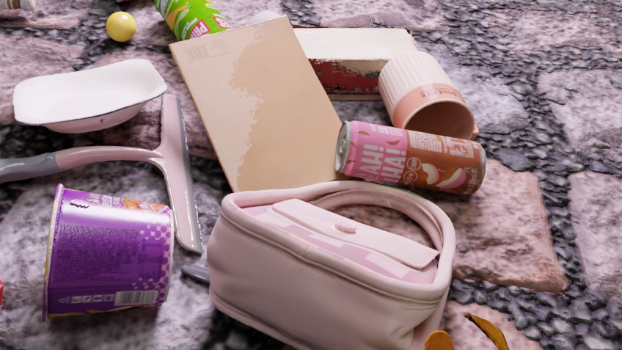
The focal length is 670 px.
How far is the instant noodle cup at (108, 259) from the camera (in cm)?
56.5
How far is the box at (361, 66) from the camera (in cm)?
84.5
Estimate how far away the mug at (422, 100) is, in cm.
77.9
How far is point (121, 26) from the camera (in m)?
0.888
